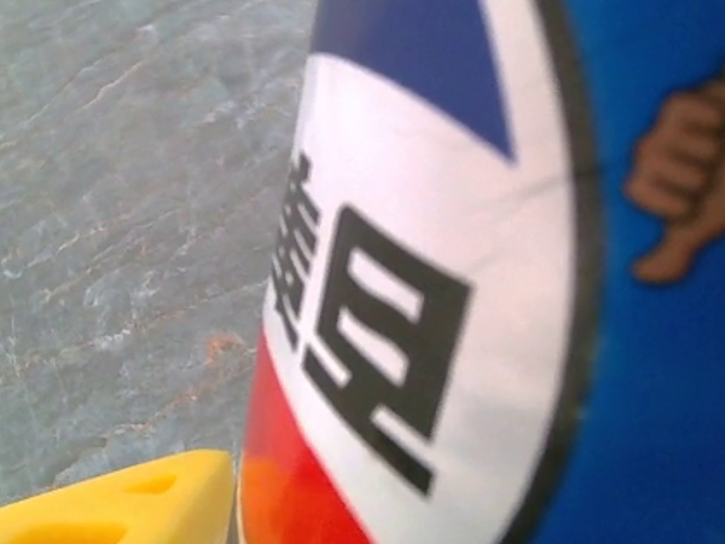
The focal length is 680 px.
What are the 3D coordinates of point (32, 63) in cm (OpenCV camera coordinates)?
(-20.0, -12.7, 41.6)

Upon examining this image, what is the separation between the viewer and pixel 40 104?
1.326 ft

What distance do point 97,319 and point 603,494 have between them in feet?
1.095

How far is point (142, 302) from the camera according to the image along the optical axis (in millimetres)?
344

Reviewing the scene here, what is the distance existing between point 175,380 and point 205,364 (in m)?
0.016

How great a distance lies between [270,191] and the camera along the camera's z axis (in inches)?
13.36

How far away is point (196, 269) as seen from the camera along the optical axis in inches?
13.38

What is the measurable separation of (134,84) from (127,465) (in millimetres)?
205

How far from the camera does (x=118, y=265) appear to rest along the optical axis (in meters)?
0.355

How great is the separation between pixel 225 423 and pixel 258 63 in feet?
0.613

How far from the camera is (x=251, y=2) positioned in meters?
0.377

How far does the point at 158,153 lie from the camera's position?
0.368 metres

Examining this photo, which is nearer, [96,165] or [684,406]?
[684,406]

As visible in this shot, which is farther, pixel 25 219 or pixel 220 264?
pixel 25 219

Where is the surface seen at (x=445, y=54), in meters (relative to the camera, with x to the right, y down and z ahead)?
(0.006, -0.017, 0.052)

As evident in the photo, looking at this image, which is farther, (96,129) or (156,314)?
(96,129)

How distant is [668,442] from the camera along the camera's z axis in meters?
0.050

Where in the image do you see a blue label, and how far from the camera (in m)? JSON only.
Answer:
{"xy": [692, 243], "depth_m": 0.047}
